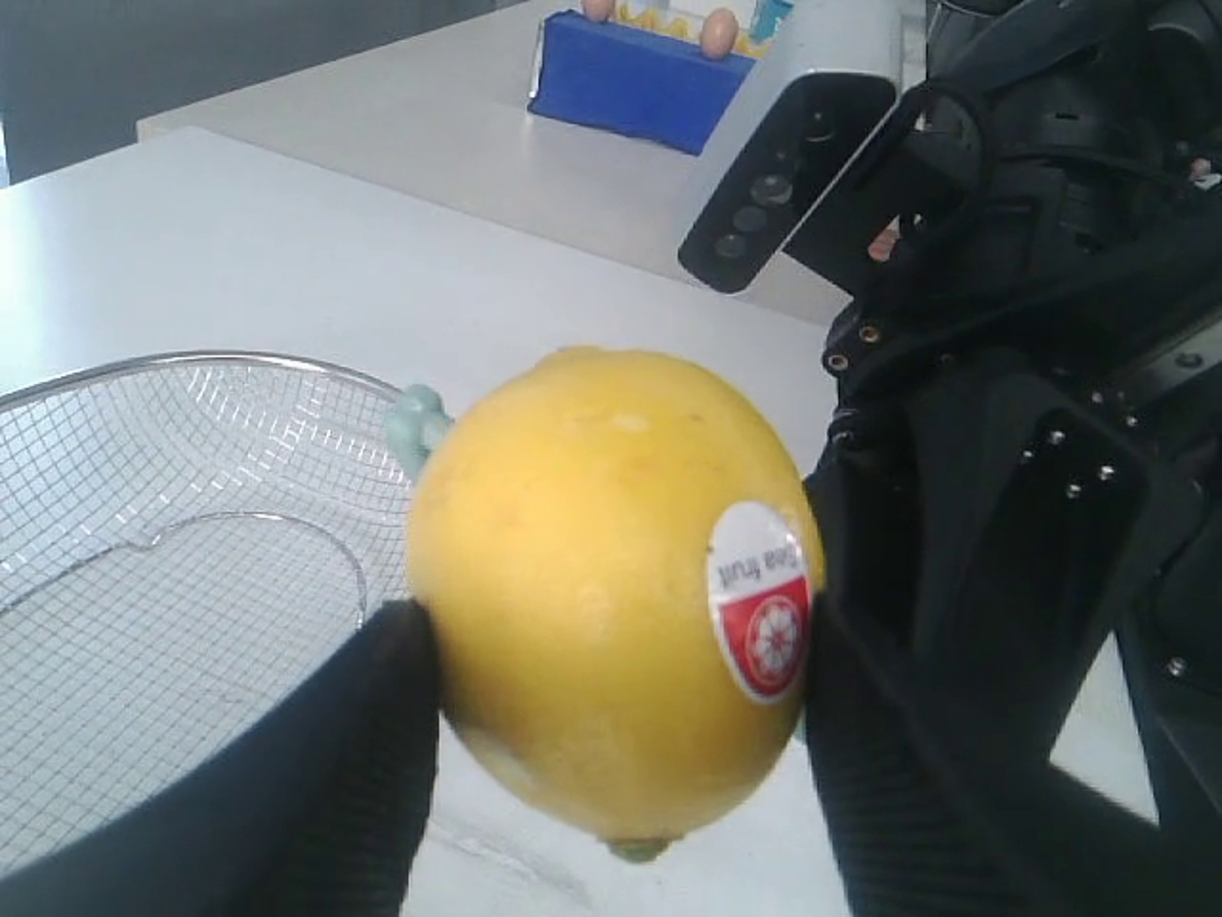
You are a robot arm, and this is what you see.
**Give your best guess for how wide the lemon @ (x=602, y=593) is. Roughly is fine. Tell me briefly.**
51mm

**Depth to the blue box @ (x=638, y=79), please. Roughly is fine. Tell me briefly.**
Estimated at 1061mm.

